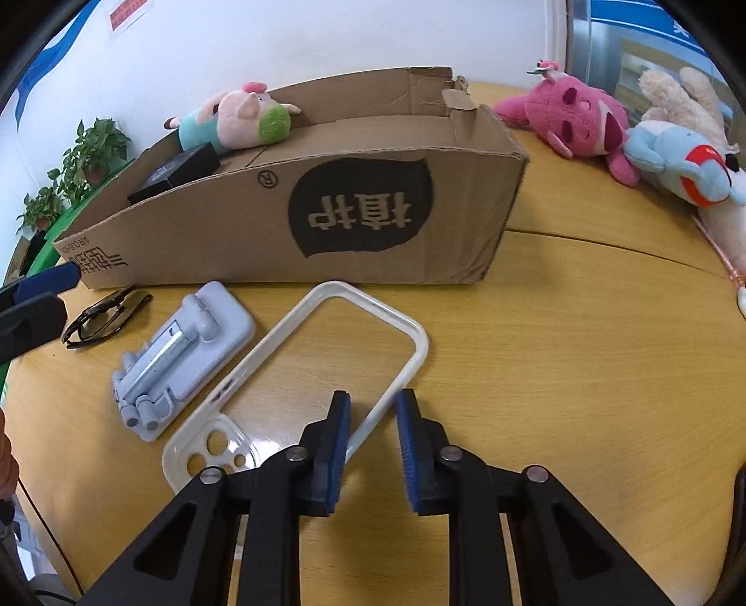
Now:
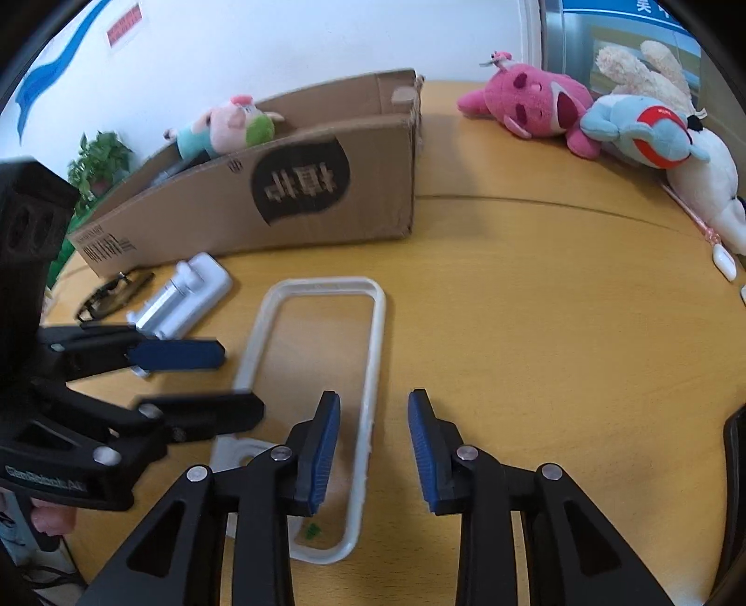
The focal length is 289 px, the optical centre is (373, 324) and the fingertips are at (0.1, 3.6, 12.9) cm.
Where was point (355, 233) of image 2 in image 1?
[415, 276]
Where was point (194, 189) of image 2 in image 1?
[207, 200]
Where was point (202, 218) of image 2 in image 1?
[215, 240]
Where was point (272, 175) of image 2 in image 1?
[322, 198]
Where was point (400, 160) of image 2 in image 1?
[498, 196]
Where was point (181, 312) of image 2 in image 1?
[191, 366]
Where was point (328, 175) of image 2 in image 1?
[403, 206]
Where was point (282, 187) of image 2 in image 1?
[334, 214]
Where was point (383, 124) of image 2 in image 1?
[492, 153]
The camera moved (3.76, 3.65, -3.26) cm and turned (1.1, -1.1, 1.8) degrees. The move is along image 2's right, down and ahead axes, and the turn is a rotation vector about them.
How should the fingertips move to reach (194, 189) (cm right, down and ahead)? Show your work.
In image 1: (207, 200)
Lens distortion: too large to triangulate
Depth ~ 14.9 cm
Right of the camera ~ -11.9 cm
Down from the camera ~ -9.0 cm
Offset = (right, down, depth) - fingertips = (-11.9, -9.0, 14.9) - (0.1, 3.6, 12.9) = (-12.0, -12.6, 2.0) cm
Between the fingers? no
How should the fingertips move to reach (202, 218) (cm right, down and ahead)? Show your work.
In image 1: (215, 240)
Lens distortion: too large to triangulate
Depth ~ 17.3 cm
Right of the camera ~ -12.5 cm
Down from the camera ~ -7.8 cm
Offset = (right, down, depth) - fingertips = (-12.5, -7.8, 17.3) - (0.1, 3.6, 12.9) = (-12.6, -11.4, 4.4) cm
Between the fingers? no
